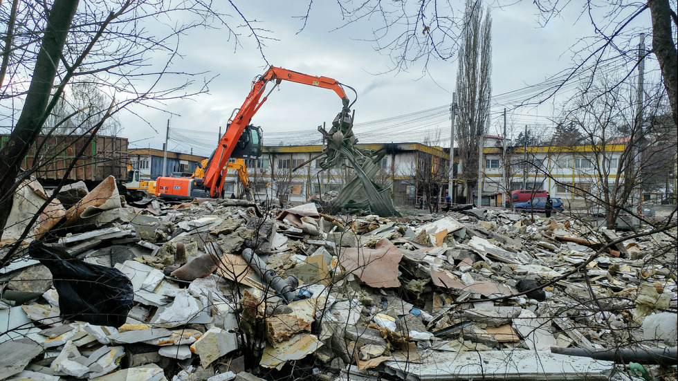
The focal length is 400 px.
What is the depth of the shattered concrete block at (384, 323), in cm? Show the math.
Edge pixels: (373, 317), (396, 326)
Physical size ≈ 26.1 cm
Size in pixels = √((396 - 373)² + (326 - 317)²) = 25 px
Depth = focal length · physical size / size in pixels = 400 · 26.1 / 25 = 417.6 cm
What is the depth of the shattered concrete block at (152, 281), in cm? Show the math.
Edge pixels: (160, 270), (146, 290)
Physical size ≈ 28.7 cm
Size in pixels = √((160 - 146)² + (290 - 270)²) = 24 px
Depth = focal length · physical size / size in pixels = 400 · 28.7 / 24 = 478.3 cm
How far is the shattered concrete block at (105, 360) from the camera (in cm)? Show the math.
Edge pixels: (88, 378), (123, 347)
Physical size ≈ 37.8 cm
Size in pixels = √((123 - 88)² + (378 - 347)²) = 47 px
Depth = focal length · physical size / size in pixels = 400 · 37.8 / 47 = 321.7 cm
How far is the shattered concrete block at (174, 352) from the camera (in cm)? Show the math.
Edge pixels: (158, 353), (191, 352)
Physical size ≈ 28.1 cm
Size in pixels = √((191 - 158)² + (353 - 352)²) = 33 px
Depth = focal length · physical size / size in pixels = 400 · 28.1 / 33 = 340.6 cm
